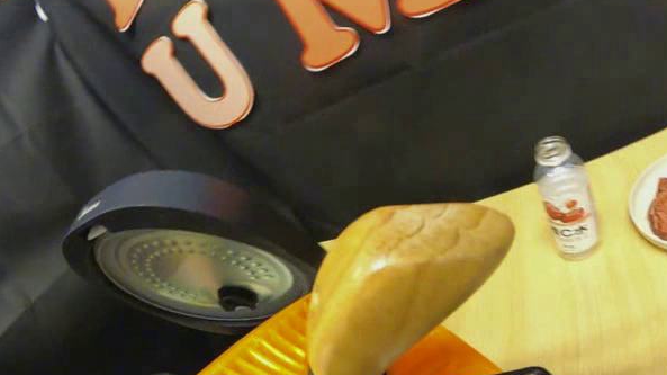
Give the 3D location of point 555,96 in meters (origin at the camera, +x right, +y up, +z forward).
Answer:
(0.370, 0.157, 0.501)

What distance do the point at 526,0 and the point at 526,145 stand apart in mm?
287

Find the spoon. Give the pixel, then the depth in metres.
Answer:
(407,280), 0.072 metres

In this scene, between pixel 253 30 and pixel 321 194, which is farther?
pixel 321 194

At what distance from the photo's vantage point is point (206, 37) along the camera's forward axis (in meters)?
0.631

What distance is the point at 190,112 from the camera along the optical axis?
2.469ft

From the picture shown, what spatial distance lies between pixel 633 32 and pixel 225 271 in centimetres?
67.2

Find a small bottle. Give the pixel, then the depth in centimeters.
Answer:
(565, 196), 34.2 centimeters

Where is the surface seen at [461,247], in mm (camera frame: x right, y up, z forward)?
(28, -16, 75)

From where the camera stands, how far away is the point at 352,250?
8.2 centimetres

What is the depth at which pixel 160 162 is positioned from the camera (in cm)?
79.7

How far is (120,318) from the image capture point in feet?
3.144

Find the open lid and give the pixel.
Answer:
[194,270]

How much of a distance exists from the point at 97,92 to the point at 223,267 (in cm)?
69.5

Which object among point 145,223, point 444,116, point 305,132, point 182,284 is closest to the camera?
point 145,223

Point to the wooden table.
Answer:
(632,314)

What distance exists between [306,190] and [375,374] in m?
0.742

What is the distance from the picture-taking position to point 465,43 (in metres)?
0.502

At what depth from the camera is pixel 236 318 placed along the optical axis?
1.113 feet

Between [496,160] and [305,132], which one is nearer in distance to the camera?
[496,160]

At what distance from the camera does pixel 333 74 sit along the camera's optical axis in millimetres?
616
